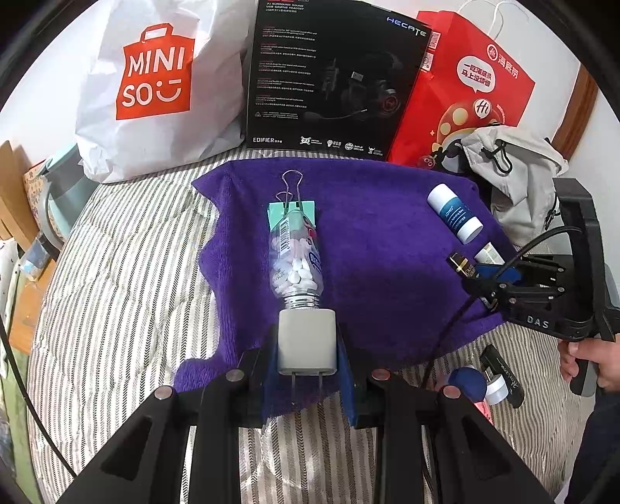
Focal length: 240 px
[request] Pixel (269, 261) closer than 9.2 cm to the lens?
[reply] No
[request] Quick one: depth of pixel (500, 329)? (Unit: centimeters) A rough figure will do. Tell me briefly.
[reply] 19 cm from the camera.
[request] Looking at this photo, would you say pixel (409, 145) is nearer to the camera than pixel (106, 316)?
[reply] No
